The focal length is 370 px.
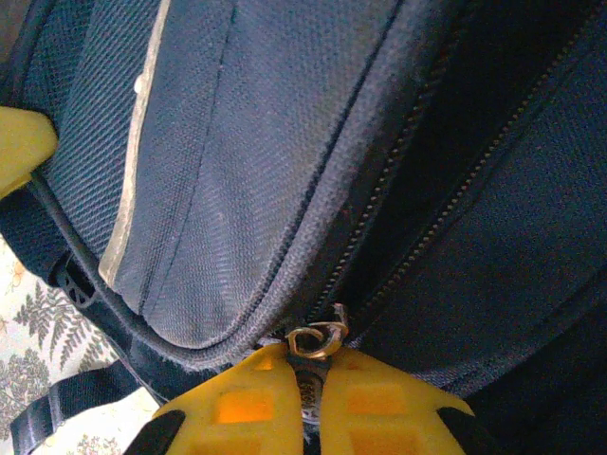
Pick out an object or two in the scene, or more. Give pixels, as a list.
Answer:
- zip track (427, 237)

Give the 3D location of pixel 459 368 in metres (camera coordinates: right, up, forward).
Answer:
(0.042, -0.039, 0.101)

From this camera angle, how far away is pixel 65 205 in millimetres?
132

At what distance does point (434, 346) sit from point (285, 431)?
62 millimetres

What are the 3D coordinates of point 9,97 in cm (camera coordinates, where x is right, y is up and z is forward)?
(-11.1, 4.9, 13.7)

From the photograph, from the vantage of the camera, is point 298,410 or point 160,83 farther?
point 160,83

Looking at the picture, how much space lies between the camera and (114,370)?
21.0 cm

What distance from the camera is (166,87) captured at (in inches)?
3.74

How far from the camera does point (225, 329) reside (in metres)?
0.088

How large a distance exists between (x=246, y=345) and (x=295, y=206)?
0.037 meters

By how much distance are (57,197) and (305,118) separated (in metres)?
0.112

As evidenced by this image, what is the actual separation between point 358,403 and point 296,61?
0.212 ft

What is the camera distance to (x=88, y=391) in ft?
0.695

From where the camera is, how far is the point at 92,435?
210 millimetres

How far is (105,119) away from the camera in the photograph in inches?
4.49

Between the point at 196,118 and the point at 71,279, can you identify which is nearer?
the point at 196,118

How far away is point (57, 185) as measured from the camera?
0.133 meters

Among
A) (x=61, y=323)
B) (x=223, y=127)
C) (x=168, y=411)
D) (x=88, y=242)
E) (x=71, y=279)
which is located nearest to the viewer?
(x=168, y=411)
